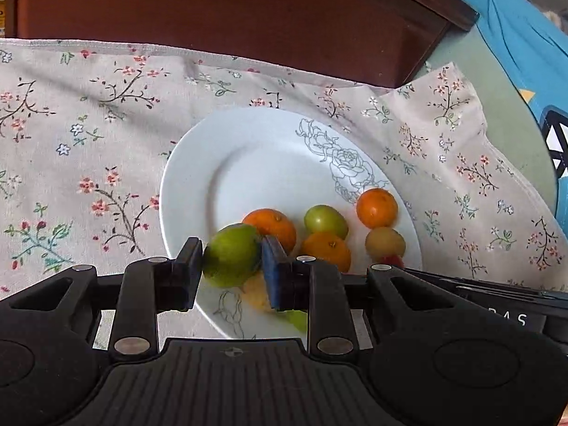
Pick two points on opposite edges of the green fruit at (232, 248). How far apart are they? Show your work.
Actual size: about 3.0 cm
Edges: (231, 287), (233, 225)
Size in the image = sqrt((233 - 231)^2 + (287 - 225)^2) = 62 px
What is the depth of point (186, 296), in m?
0.109
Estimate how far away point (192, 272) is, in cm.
12.2
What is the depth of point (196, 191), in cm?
21.1
